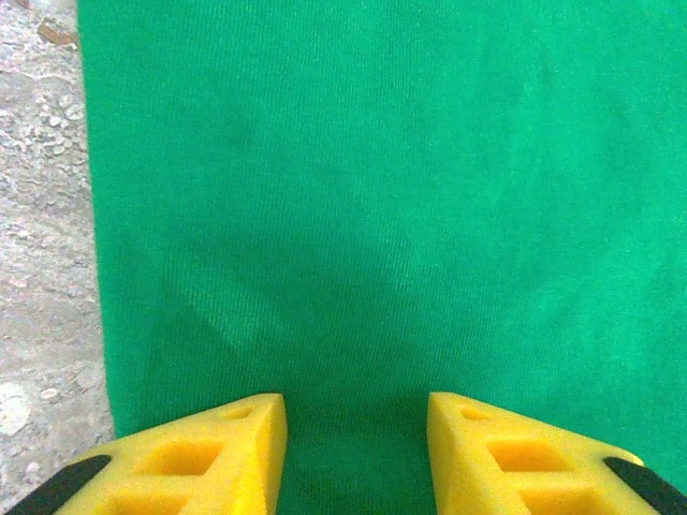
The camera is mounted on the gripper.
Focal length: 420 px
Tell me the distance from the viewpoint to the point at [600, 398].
11.4 centimeters
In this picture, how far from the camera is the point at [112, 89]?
9.4 centimeters
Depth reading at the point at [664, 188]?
12.8 centimeters
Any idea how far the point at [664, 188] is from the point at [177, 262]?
14.1 centimeters
